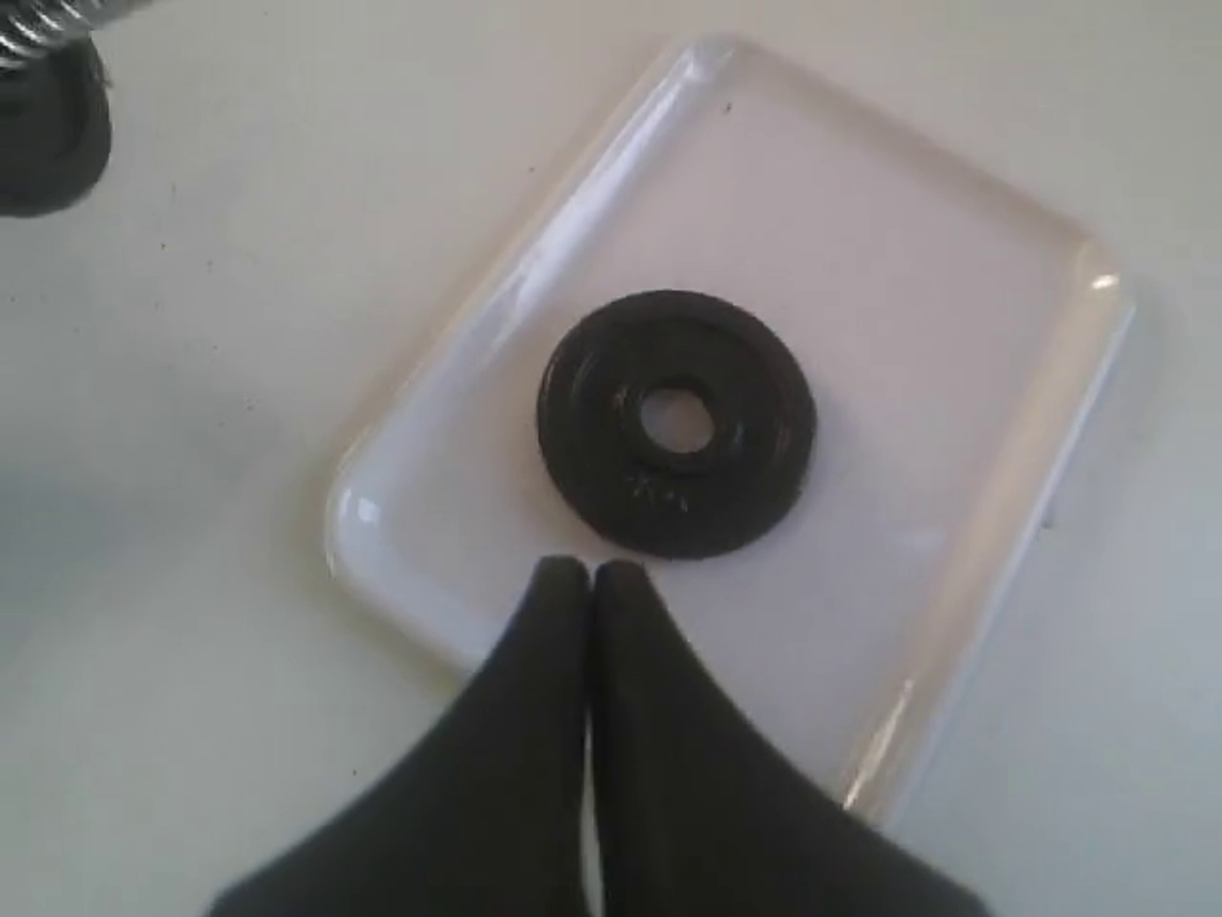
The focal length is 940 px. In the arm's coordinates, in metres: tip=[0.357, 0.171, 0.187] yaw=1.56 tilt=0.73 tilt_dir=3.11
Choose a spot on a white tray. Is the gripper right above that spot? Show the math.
White tray: at (936, 325)
Going straight down, the gripper lands at: (579, 735)
Offset right in the image ≈ 0.125 m
Offset up in the image ≈ 0.143 m
Image right, in the arm's axes = (cos(yaw), sin(yaw)) = (cos(1.56), sin(1.56)) = (0.011, 1.000)
Image up, in the arm's axes = (-sin(yaw), cos(yaw)) = (-1.000, 0.011)
Move = offset right · image right + offset up · image up = 0.125 · (0.011, 1.000) + 0.143 · (-1.000, 0.011) = (-0.142, 0.127) m
Goal = tip + move = (0.357, 0.171) + (-0.142, 0.127) = (0.215, 0.298) m
Distance to move = √((-0.142)² + 0.127²) = 0.191 m
Lined up (within 0.02 m)? 0.191 ≥ 0.02, so no
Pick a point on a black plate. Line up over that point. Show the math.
Black plate: at (678, 423)
Going straight down, the gripper lands at: (579, 735)
Offset right in the image ≈ 0.031 m
Offset up in the image ≈ 0.100 m
Image right, in the arm's axes = (cos(yaw), sin(yaw)) = (cos(1.56), sin(1.56)) = (0.011, 1.000)
Image up, in the arm's axes = (-sin(yaw), cos(yaw)) = (-1.000, 0.011)
Move = offset right · image right + offset up · image up = 0.031 · (0.011, 1.000) + 0.100 · (-1.000, 0.011) = (-0.100, 0.032) m
Goal = tip + move = (0.357, 0.171) + (-0.100, 0.032) = (0.257, 0.203) m
Distance to move = √((-0.100)² + 0.032²) = 0.105 m
Lined up before the move (within 0.02 m)? 0.105 ≥ 0.02, so no
